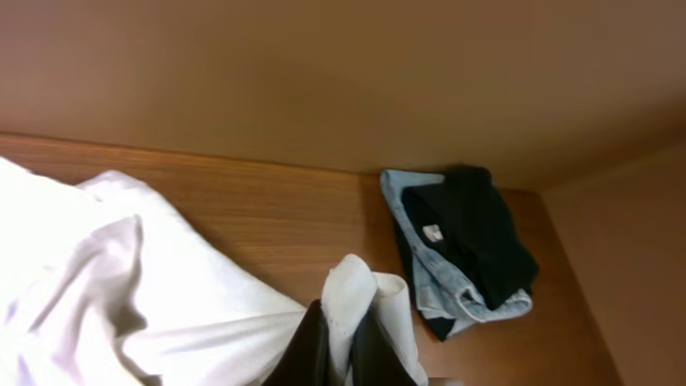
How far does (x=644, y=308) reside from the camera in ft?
2.287

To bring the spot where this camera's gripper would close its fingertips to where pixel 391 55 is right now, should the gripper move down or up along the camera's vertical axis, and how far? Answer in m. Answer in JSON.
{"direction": "up", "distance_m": 0.182}

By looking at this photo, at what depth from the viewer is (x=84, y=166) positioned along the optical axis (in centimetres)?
42.8

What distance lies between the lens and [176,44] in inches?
12.71

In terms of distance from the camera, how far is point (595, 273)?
2.559 ft

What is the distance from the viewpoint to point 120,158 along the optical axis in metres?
0.453

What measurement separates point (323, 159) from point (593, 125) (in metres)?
0.456

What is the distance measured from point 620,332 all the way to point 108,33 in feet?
3.263

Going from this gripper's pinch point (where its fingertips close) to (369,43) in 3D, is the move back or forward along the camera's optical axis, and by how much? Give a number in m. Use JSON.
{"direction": "forward", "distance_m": 0.257}

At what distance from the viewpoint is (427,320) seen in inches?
22.10

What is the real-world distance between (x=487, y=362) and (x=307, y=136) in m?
0.481

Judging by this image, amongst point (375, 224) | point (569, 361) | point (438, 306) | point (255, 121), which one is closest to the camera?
point (255, 121)

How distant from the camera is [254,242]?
49.0cm

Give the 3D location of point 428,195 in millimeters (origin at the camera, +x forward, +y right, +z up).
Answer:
(585, 142, -3)

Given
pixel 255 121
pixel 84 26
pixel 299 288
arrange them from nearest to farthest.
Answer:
pixel 84 26, pixel 255 121, pixel 299 288

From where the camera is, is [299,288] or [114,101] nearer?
[114,101]

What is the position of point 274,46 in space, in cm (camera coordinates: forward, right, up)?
(34.1, -6.8, 14.5)

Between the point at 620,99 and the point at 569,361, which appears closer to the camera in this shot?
the point at 620,99

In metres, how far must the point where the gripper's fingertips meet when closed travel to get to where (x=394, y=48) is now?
0.331

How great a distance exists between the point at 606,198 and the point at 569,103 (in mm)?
410

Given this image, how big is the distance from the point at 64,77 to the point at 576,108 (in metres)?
0.655

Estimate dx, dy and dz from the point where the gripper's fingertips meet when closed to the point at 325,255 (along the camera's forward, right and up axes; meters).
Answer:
(0.439, -0.027, -0.061)

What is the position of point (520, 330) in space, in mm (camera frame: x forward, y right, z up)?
(656, 336, -261)

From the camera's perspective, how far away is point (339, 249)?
550 millimetres

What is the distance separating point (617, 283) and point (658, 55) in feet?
1.720

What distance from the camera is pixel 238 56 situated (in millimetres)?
346
